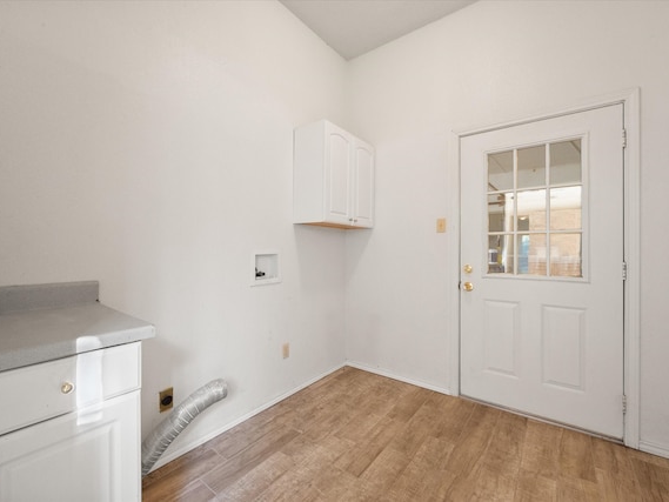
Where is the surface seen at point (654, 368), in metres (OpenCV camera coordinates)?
(1.81, 0.67, 1.87)

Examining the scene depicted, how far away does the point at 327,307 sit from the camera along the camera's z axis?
288 cm

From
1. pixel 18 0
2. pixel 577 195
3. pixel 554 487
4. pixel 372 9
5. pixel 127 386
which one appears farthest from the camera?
pixel 372 9

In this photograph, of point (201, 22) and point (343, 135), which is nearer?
point (201, 22)

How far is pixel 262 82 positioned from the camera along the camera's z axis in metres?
2.23

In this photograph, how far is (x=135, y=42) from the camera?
5.07 feet

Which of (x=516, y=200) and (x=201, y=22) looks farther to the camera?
(x=516, y=200)

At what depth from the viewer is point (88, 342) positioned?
0.89 metres

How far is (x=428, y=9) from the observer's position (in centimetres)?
249

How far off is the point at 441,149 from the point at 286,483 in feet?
8.10

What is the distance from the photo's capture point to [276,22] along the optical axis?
2.35 meters

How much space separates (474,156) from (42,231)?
265 cm

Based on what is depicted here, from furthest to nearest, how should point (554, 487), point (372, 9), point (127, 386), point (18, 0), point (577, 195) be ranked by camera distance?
point (372, 9)
point (577, 195)
point (554, 487)
point (18, 0)
point (127, 386)

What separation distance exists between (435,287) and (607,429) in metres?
1.30

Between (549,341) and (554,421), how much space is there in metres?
0.52

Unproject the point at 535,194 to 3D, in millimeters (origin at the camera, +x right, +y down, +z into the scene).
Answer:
(1381, -389, 2235)

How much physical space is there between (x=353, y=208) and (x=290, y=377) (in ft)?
4.76

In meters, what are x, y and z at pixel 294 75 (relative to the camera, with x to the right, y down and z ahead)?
(-0.33, -1.40, 2.51)

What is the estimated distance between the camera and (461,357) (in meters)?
2.50

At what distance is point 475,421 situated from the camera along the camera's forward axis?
84.5 inches

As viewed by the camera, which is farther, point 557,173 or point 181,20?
point 557,173

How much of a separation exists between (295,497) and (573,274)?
2100mm

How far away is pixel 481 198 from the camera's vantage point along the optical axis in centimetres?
242
